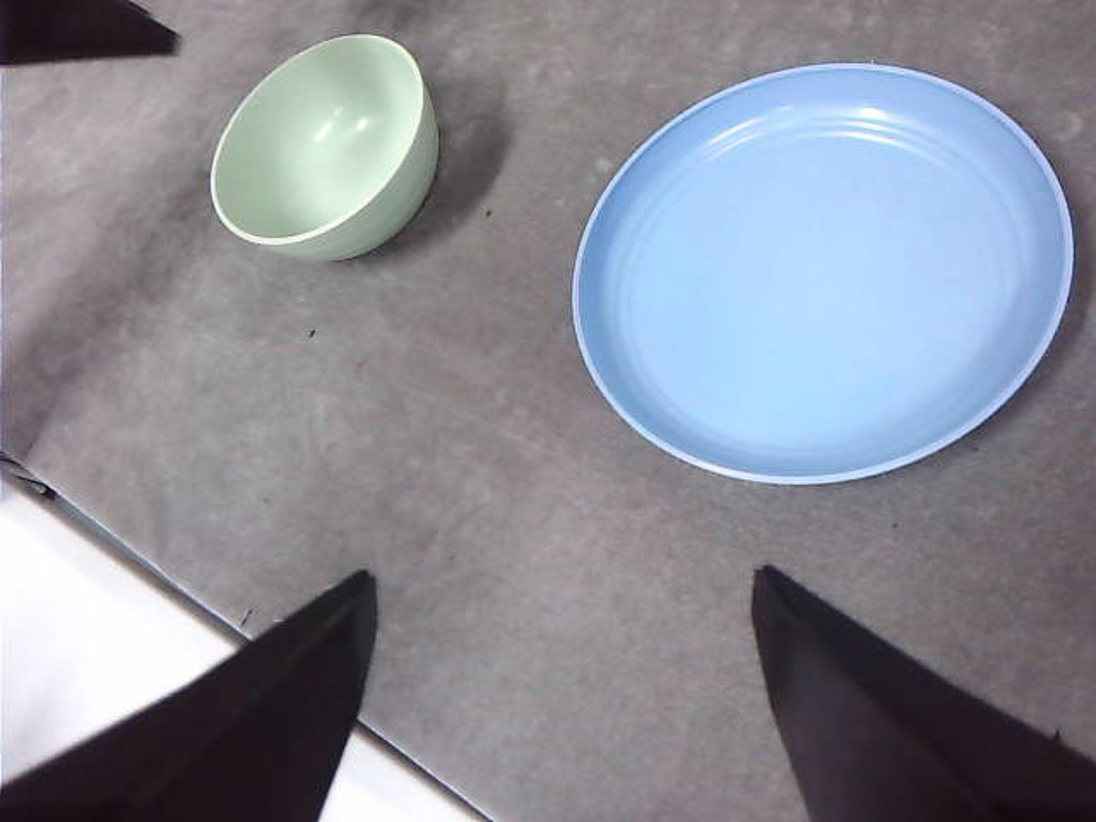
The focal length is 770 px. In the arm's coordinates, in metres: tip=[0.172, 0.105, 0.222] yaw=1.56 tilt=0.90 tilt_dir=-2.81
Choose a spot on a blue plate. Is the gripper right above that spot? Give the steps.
Blue plate: pixel (824, 266)
Where the gripper would land: (768, 710)
Offset right in the image ~ 0.047 m
Offset up in the image ~ 0.184 m
Image right, in the arm's axes = (cos(yaw), sin(yaw)) = (cos(1.56), sin(1.56)) = (0.011, 1.000)
Image up, in the arm's axes = (-sin(yaw), cos(yaw)) = (-1.000, 0.011)
Move = offset right * image right + offset up * image up = 0.047 * (0.011, 1.000) + 0.184 * (-1.000, 0.011) = (-0.183, 0.049) m
Goal = tip + move = (0.172, 0.105) + (-0.183, 0.049) = (-0.011, 0.154) m
Length of the move = sqrt((-0.183)**2 + 0.049**2) = 0.189 m
Lined up (within 0.02 m)? 0.189 >= 0.02, so no
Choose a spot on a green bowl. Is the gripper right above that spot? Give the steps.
Green bowl: pixel (326, 161)
Where the gripper would land: (768, 710)
Offset right in the image ~ -0.233 m
Offset up in the image ~ 0.327 m
Image right, in the arm's axes = (cos(yaw), sin(yaw)) = (cos(1.56), sin(1.56)) = (0.011, 1.000)
Image up, in the arm's axes = (-sin(yaw), cos(yaw)) = (-1.000, 0.011)
Move = offset right * image right + offset up * image up = -0.233 * (0.011, 1.000) + 0.327 * (-1.000, 0.011) = (-0.330, -0.229) m
Goal = tip + move = (0.172, 0.105) + (-0.330, -0.229) = (-0.158, -0.124) m
Length of the move = sqrt((-0.330)**2 + (-0.229)**2) = 0.402 m
Lined up (within 0.02 m)? 0.402 >= 0.02, so no
